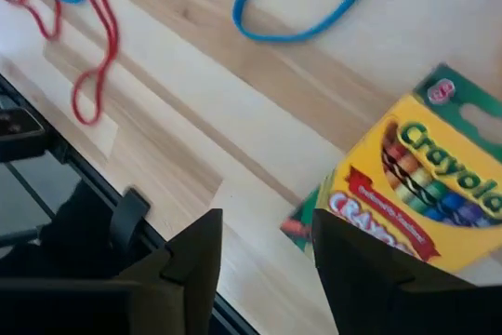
If the gripper moves 10 millimeters in the direction it points, is it still short of the crayon box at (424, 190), or not? Yes or no?
Yes.
is the gripper right of the crayon box
Yes or no?
No.
